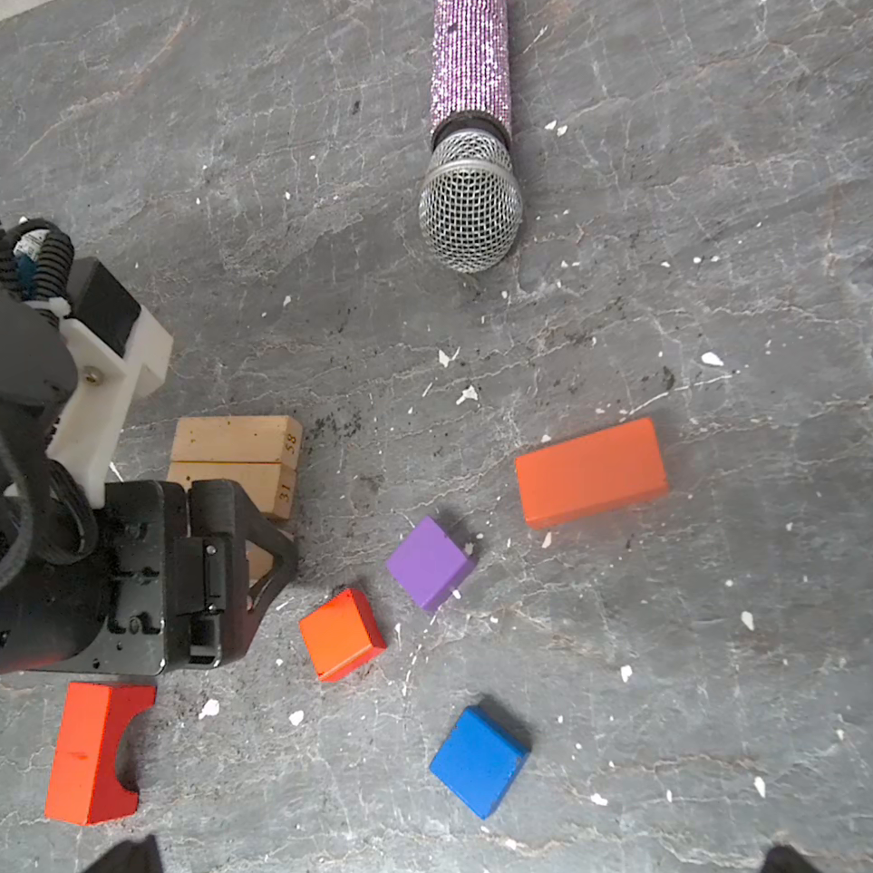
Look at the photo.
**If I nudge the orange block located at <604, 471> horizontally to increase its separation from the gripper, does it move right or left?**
right

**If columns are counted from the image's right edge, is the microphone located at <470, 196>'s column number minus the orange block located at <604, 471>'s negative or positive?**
positive

